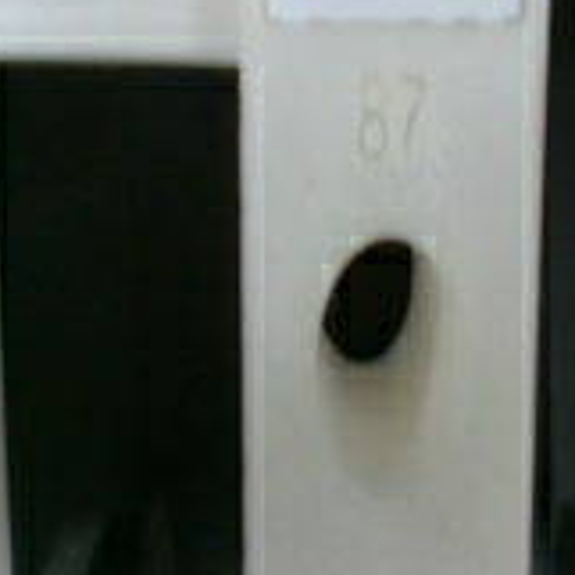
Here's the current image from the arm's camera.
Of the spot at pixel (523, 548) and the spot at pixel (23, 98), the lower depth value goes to the spot at pixel (523, 548).
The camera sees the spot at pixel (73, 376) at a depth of 8.9 cm.
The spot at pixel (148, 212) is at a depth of 8.6 cm.
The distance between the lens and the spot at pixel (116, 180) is 8.6 cm.
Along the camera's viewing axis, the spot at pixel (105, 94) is 8.5 cm out.
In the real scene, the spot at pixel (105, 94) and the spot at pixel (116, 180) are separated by 0.7 cm, point to point.
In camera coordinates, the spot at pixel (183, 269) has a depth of 8.7 cm.
